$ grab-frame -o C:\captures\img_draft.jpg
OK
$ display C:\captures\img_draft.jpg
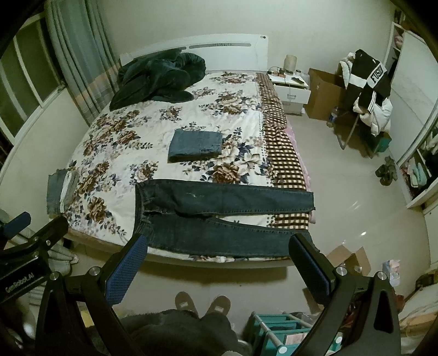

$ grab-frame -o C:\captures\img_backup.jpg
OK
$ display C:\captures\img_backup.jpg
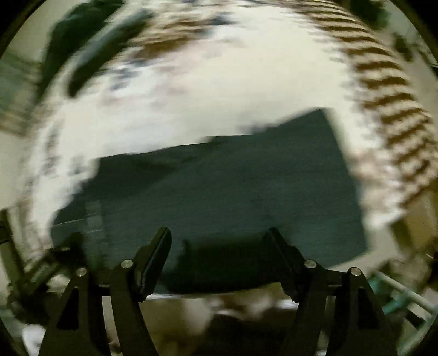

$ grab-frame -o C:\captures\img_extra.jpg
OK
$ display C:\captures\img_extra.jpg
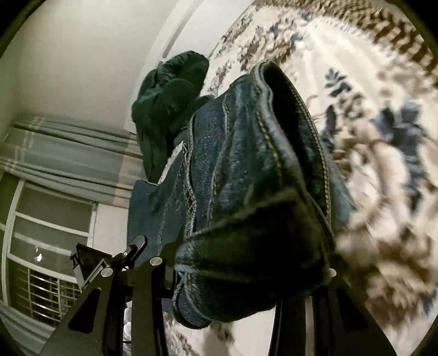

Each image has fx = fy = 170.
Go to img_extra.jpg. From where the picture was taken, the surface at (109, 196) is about 4.5 ft away.
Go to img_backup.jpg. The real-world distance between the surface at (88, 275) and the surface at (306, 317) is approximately 0.3 ft.
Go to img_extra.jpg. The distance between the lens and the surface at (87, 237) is 4.2 ft.
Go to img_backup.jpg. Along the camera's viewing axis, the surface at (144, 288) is 0.2 ft out.
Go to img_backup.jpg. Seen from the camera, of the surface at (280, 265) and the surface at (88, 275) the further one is the surface at (280, 265).
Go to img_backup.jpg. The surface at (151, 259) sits 0.3 ft from the camera.
